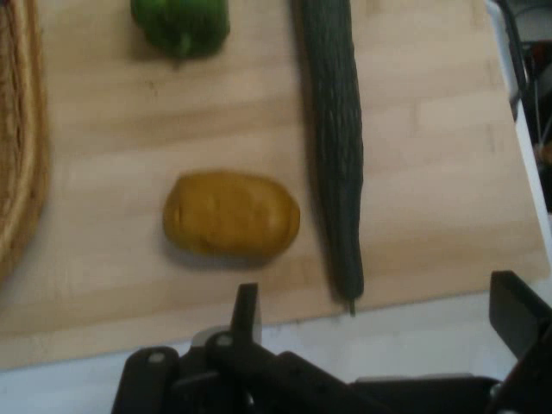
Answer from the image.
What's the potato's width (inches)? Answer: 2.3
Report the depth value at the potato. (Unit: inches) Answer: 13.4
